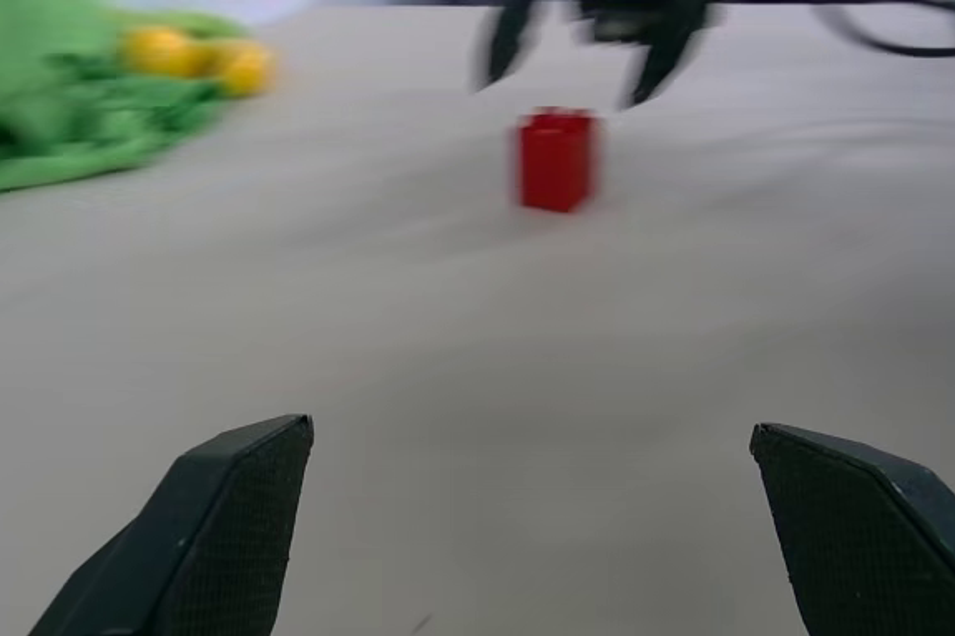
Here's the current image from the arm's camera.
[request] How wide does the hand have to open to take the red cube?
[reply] 4.0 centimeters
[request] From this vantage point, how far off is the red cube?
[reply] 32.1 centimeters
